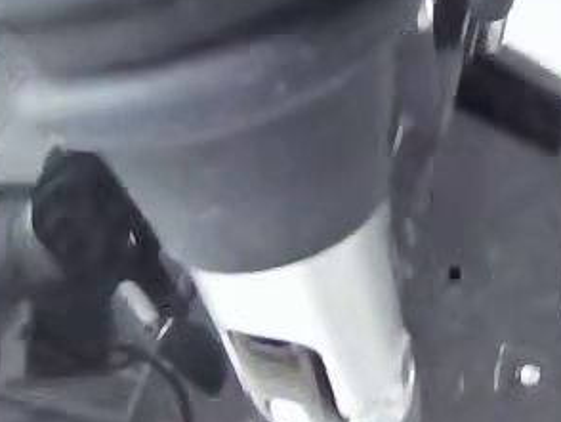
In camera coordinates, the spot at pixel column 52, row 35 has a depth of 5 centimetres.
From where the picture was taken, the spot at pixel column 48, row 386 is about 14 centimetres away.
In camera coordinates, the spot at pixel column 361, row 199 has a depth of 7 centimetres.
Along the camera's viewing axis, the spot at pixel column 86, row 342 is 14 centimetres out.
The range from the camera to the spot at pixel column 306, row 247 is 7 centimetres.
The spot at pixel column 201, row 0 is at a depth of 5 centimetres.
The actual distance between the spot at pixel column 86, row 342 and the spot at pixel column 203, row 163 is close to 9 centimetres.
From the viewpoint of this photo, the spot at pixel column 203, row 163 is 6 centimetres away.
